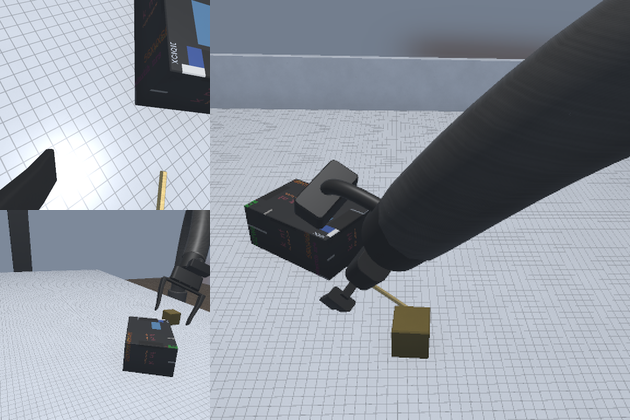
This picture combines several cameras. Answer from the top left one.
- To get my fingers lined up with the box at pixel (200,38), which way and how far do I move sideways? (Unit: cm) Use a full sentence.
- With respect to the gripper tips, the lateral displacement of the box at pixel (200,38) is 4.3 centimetres to the right.
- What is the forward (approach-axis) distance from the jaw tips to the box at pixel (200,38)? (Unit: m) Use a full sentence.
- The forward distance from the fingertips along the tool axis to the box at pixel (200,38) is 0.057 metres.
